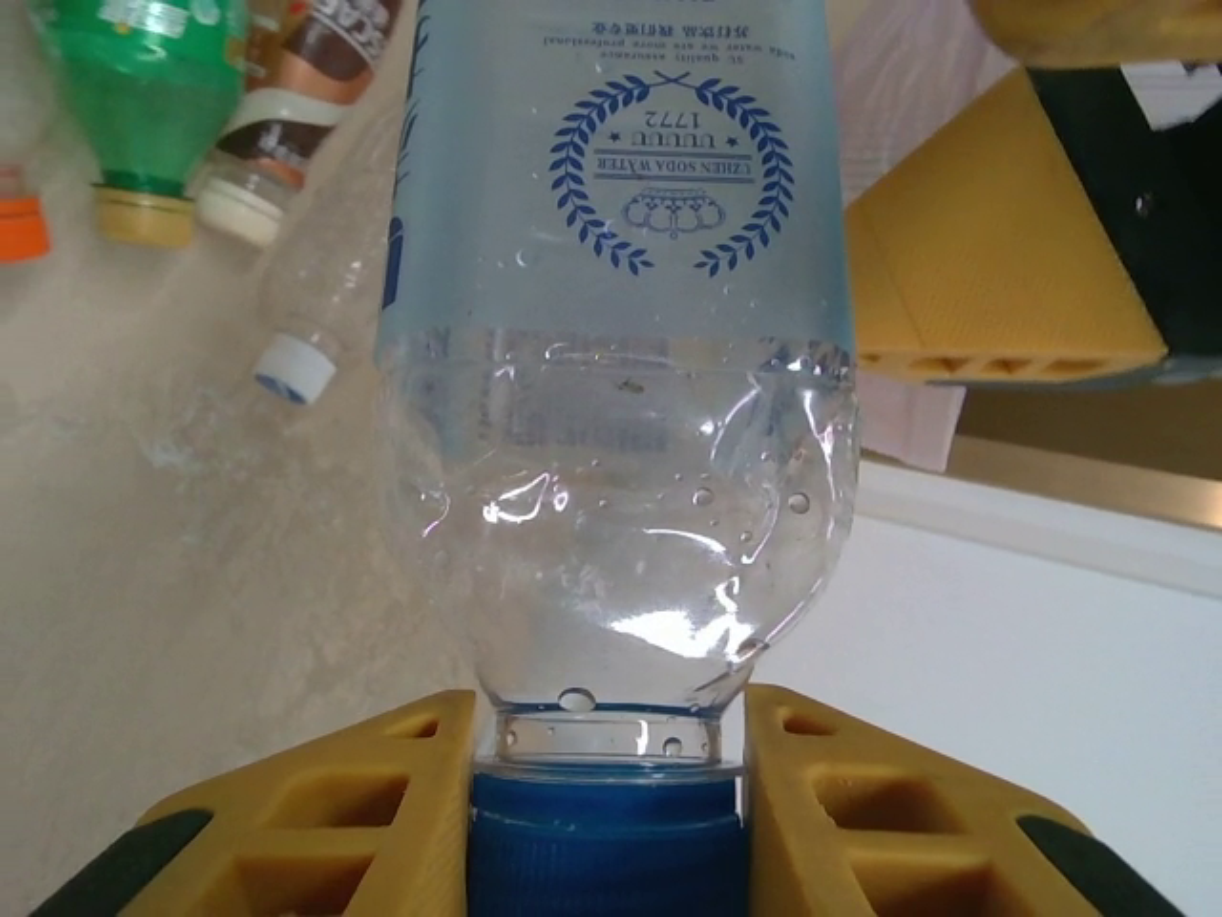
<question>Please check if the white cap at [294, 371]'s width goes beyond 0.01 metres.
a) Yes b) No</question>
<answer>a) Yes</answer>
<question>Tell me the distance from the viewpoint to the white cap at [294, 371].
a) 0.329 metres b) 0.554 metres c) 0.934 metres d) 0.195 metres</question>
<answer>a) 0.329 metres</answer>
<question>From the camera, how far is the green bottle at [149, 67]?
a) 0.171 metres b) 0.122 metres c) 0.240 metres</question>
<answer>c) 0.240 metres</answer>
